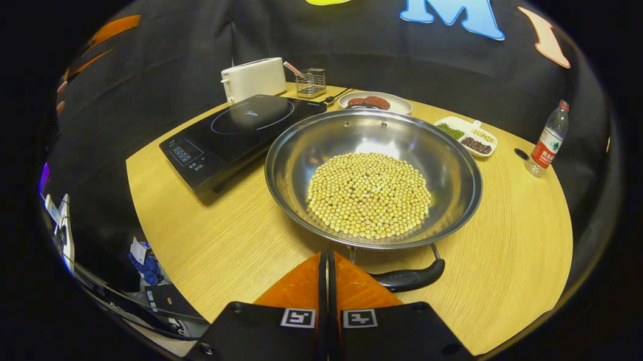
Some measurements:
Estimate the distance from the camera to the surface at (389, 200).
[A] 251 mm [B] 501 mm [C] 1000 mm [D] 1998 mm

A

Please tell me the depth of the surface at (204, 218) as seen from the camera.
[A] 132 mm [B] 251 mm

B

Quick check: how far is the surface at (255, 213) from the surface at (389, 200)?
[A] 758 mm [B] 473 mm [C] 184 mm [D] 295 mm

C

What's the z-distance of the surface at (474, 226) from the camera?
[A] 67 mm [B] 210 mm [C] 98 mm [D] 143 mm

B

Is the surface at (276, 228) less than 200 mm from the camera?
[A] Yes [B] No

B

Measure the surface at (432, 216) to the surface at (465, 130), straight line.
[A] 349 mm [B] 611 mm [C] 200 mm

A

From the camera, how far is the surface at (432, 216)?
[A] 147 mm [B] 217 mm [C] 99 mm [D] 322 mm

B

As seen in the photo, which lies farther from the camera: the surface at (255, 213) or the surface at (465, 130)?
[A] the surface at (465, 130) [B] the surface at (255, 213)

A

